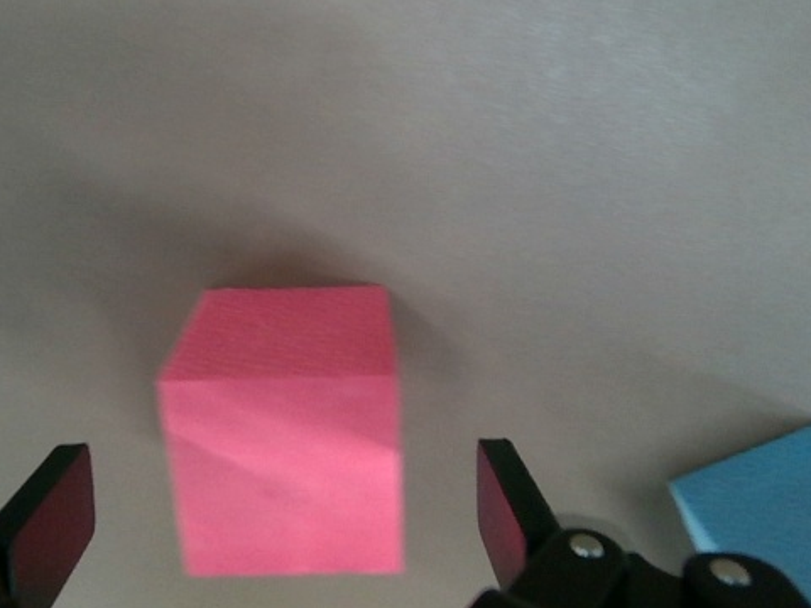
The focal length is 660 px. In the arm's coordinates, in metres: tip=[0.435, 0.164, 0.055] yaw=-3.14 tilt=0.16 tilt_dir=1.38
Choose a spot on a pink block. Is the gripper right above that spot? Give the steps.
Pink block: pixel (277, 382)
Going straight down, the gripper lands at: (286, 445)
Error right in the image ≈ -0.001 m
Error up in the image ≈ 0.017 m
Image right, in the arm's axes = (cos(yaw), sin(yaw)) = (cos(-3.14), sin(-3.14)) = (-1.000, -0.002)
Image up, in the arm's axes = (-sin(yaw), cos(yaw)) = (0.002, -1.000)
Move = error right × image right + error up × image up = -0.001 × (-1.000, -0.002) + 0.017 × (0.002, -1.000) = (0.001, -0.017) m
New position = tip + move = (0.435, 0.164) + (0.001, -0.017) = (0.436, 0.147) m
Distance to move = √(0.001² + (-0.017)²) = 0.017 m
Lined up (within 0.02 m)? 0.017 < 0.02, so yes
